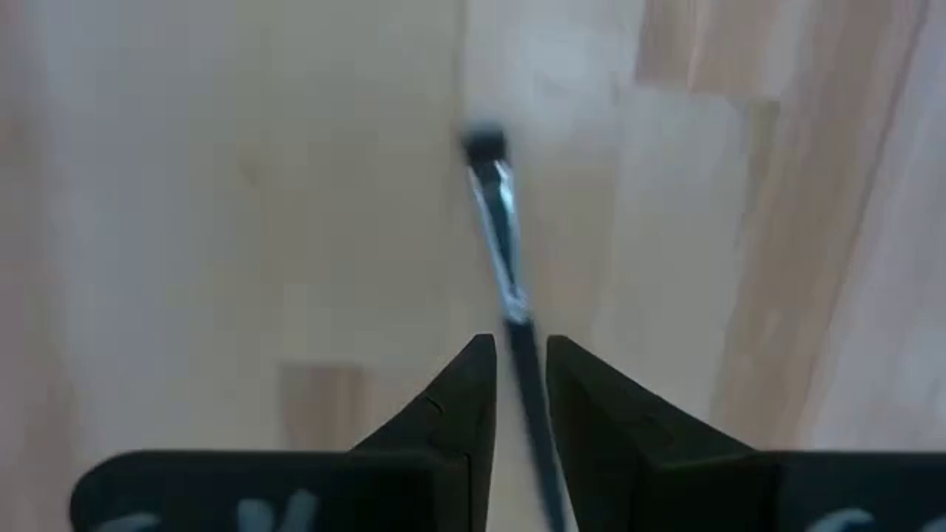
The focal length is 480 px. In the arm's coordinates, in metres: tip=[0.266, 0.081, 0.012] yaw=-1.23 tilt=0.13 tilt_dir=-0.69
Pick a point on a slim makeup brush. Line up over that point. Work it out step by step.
Slim makeup brush: at (510, 297)
Going straight down, the gripper lands at: (502, 307)
Gap right in the picture ≈ 0.002 m
Gap up in the picture ≈ 0.003 m
Picture right, in the arm's axes = (cos(yaw), sin(yaw)) = (cos(-1.23), sin(-1.23)) = (0.334, -0.942)
Picture up, in the arm's axes = (-sin(yaw), cos(yaw)) = (0.942, 0.334)
Move = gap right × picture right + gap up × picture up = 0.002 × (0.334, -0.942) + 0.003 × (0.942, 0.334) = (0.003, -0.001) m
New position = tip + move = (0.266, 0.081) + (0.003, -0.001) = (0.269, 0.080) m
Distance to move = √(0.003² + (-0.001)²) = 0.003 m
Lined up before the move (within 0.02 m)? 0.003 < 0.02, so yes
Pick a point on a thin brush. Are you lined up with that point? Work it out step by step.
Thin brush: at (503, 266)
Going straight down, the gripper lands at: (502, 307)
Gap right in the picture ≈ 0.000 m
Gap up in the picture ≈ 0.013 m
Picture right, in the arm's axes = (cos(yaw), sin(yaw)) = (cos(-1.23), sin(-1.23)) = (0.334, -0.942)
Picture up, in the arm's axes = (-sin(yaw), cos(yaw)) = (0.942, 0.334)
Move = gap right × picture right + gap up × picture up = 0.000 × (0.334, -0.942) + 0.013 × (0.942, 0.334) = (0.012, 0.004) m
New position = tip + move = (0.266, 0.081) + (0.012, 0.004) = (0.278, 0.085) m
Distance to move = √(0.012² + 0.004²) = 0.013 m
Lined up (within 0.02 m)? 0.013 < 0.02, so yes
